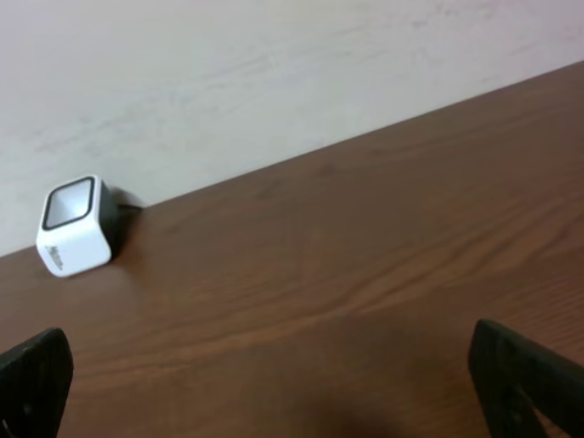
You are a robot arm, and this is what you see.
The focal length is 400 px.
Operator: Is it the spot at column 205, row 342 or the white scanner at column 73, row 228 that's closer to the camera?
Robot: The spot at column 205, row 342
